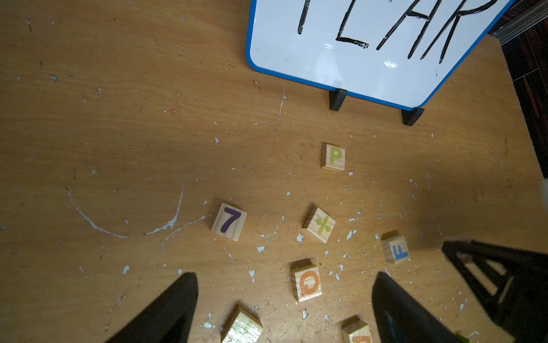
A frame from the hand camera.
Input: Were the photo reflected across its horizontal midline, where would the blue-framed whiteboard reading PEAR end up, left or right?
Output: Right
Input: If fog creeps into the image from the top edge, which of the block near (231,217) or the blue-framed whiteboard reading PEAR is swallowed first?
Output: The blue-framed whiteboard reading PEAR
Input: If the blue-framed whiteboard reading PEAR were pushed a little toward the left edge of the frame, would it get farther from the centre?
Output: No
